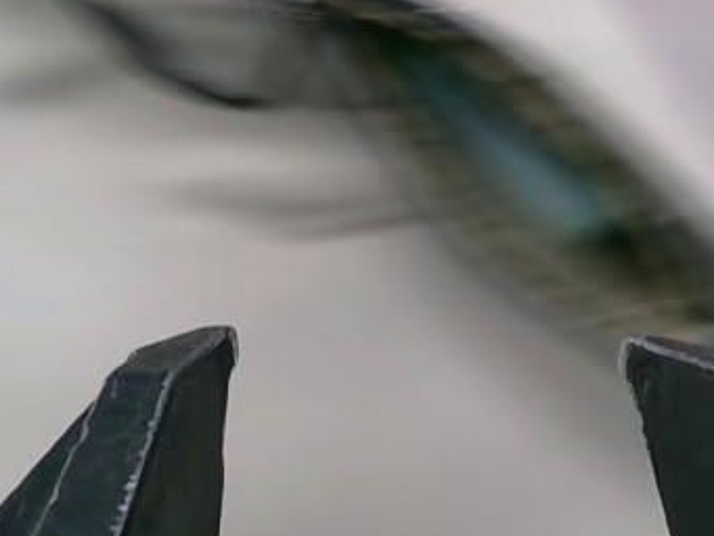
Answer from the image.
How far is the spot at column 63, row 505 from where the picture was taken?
Approximately 6.5cm.
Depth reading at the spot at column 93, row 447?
Approximately 7.0cm.
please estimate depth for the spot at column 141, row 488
Approximately 6.6cm.
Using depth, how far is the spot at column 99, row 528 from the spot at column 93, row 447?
Approximately 0.9cm.
